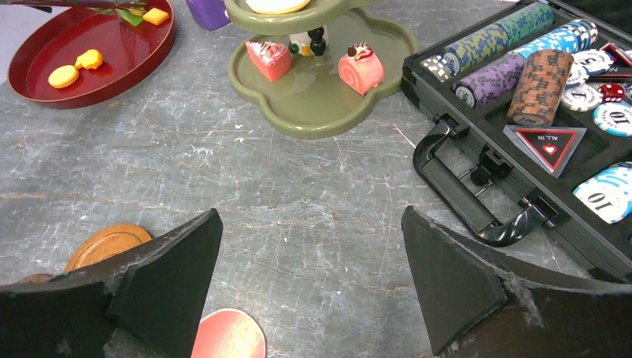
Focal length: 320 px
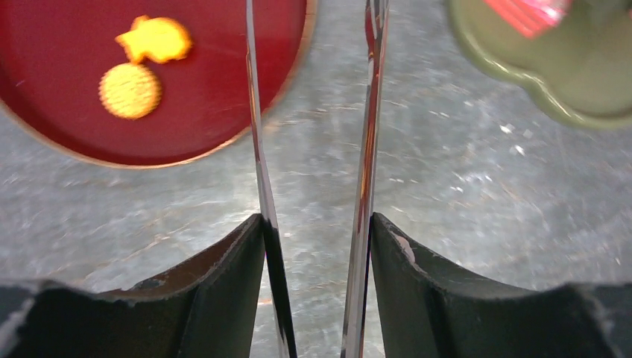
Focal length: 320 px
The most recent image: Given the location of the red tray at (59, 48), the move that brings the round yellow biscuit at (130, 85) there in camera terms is 7 cm to the left, 4 cm up and 1 cm forward.
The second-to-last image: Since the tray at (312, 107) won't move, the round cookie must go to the right in the image to meet it.
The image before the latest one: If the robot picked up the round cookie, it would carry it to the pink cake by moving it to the right in the frame.
